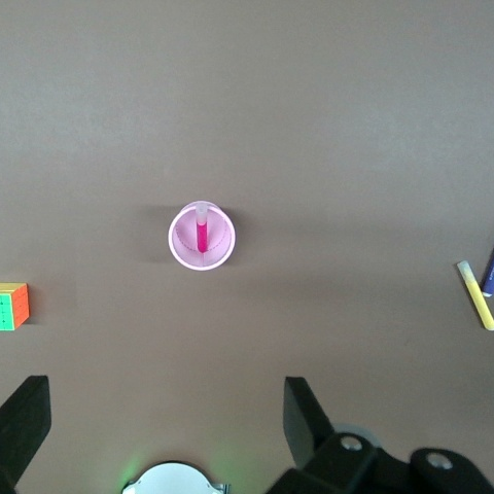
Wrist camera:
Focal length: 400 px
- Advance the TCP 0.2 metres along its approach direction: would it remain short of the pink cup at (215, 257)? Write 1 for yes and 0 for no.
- 1
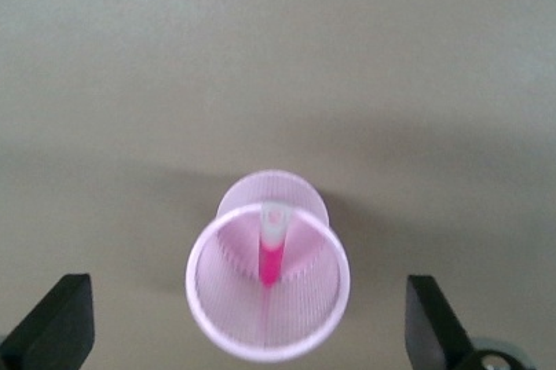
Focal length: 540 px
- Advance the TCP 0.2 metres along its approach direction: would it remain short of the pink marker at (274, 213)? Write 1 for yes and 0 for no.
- 0
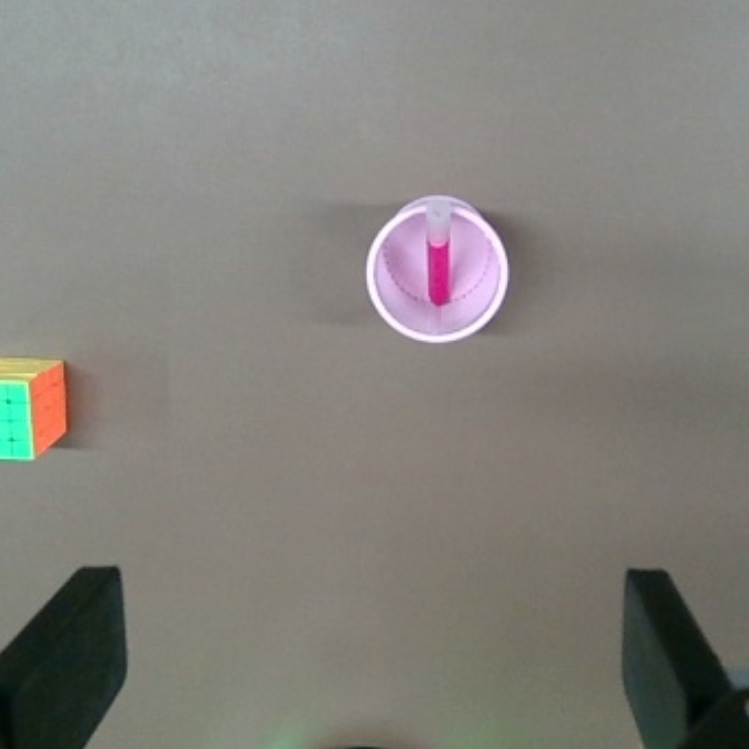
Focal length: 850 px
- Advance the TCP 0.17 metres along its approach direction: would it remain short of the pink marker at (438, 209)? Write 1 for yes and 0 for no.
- 1
